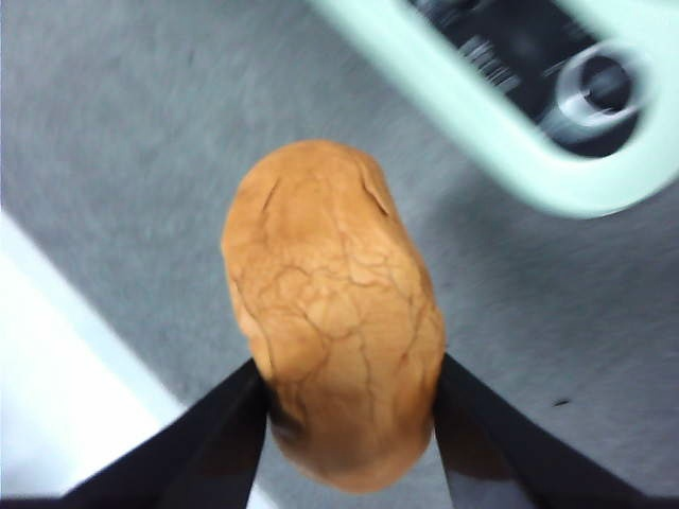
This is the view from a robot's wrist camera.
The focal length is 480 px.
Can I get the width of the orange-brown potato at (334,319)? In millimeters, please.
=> about 44 millimeters
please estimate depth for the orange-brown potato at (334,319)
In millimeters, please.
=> about 100 millimeters
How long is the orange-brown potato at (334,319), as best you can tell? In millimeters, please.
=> about 85 millimeters
